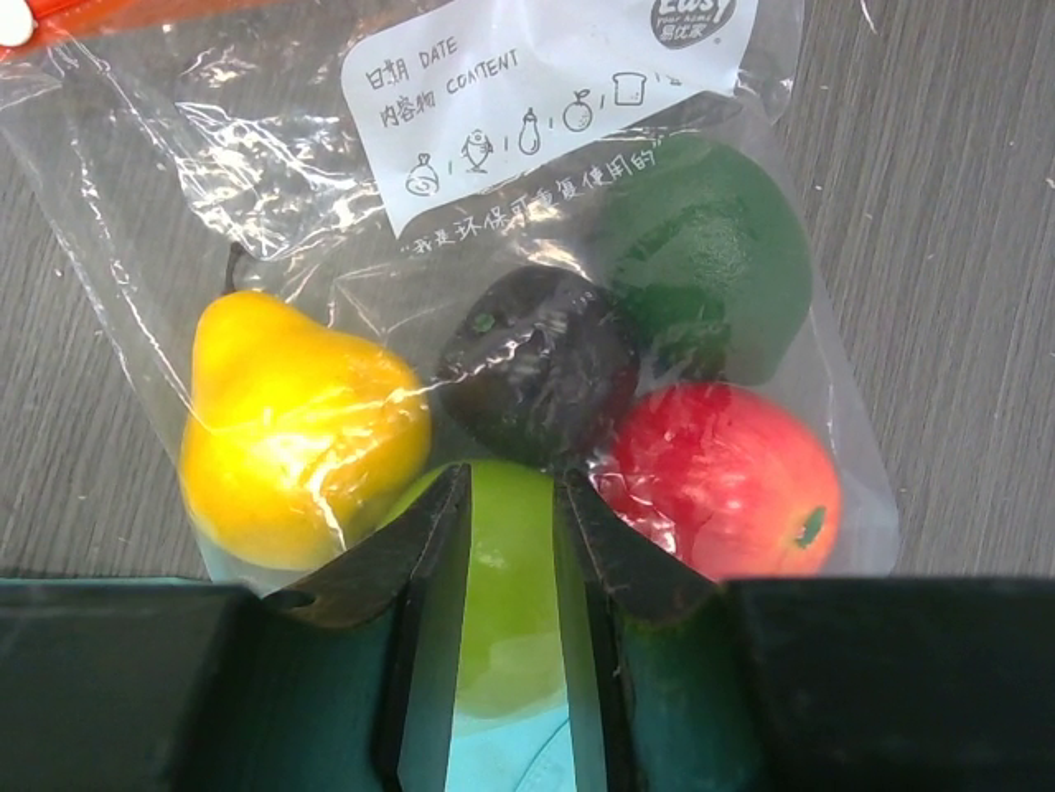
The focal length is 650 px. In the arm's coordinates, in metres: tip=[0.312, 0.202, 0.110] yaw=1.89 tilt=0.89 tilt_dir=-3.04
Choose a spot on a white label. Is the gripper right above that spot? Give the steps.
White label: pixel (473, 91)
Where the gripper would land: (466, 458)
Gap right in the picture ≈ 0.001 m
Gap up in the picture ≈ 0.111 m
Picture right, in the arm's axes = (cos(yaw), sin(yaw)) = (cos(1.89), sin(1.89)) = (-0.314, 0.949)
Picture up, in the arm's axes = (-sin(yaw), cos(yaw)) = (-0.949, -0.314)
Move = gap right × picture right + gap up × picture up = 0.001 × (-0.314, 0.949) + 0.111 × (-0.949, -0.314) = (-0.106, -0.034) m
New position = tip + move = (0.312, 0.202) + (-0.106, -0.034) = (0.206, 0.168) m
Distance to move = √((-0.106)² + (-0.034)²) = 0.111 m
Lined up (within 0.02 m)? 0.111 ≥ 0.02, so no
